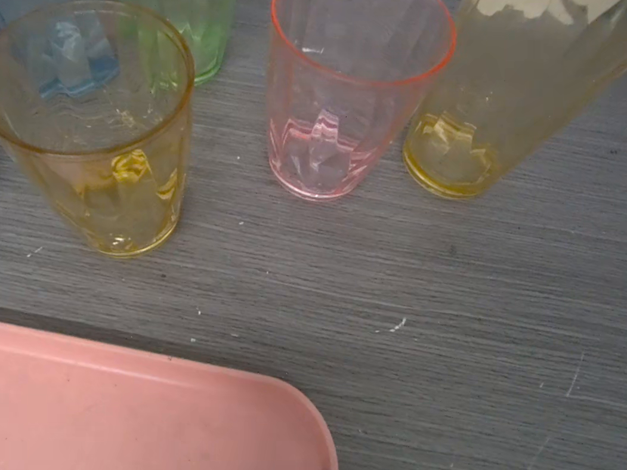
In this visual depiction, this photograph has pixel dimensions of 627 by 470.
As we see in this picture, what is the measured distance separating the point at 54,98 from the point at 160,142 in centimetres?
7.7

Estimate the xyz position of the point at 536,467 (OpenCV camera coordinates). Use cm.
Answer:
(10.2, 10.4, 20.6)

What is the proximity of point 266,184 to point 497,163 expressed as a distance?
131 mm

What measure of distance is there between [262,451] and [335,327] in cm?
7.1

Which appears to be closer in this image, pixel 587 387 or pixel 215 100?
pixel 587 387

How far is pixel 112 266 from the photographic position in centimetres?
20.3

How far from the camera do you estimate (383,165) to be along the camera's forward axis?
0.282 m

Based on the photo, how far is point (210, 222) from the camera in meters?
0.231

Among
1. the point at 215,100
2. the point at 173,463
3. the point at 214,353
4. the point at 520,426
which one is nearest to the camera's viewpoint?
the point at 173,463

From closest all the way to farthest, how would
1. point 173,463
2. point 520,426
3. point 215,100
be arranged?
point 173,463, point 520,426, point 215,100

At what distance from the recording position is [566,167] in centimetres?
31.6

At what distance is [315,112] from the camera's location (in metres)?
0.194

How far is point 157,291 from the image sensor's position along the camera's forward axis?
20.3cm

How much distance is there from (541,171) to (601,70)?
11.7cm

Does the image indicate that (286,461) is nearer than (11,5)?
Yes

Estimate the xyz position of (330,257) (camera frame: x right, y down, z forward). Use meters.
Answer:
(0.007, 0.013, 0.237)

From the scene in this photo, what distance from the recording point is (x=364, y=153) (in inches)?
8.64

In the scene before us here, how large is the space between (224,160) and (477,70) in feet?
0.468

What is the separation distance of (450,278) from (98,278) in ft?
0.652

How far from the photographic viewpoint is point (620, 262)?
282 mm

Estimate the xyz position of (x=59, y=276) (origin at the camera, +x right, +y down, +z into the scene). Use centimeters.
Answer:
(-13.7, 2.1, 19.3)

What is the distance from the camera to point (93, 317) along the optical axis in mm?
188

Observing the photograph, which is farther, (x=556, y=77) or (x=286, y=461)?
(x=556, y=77)
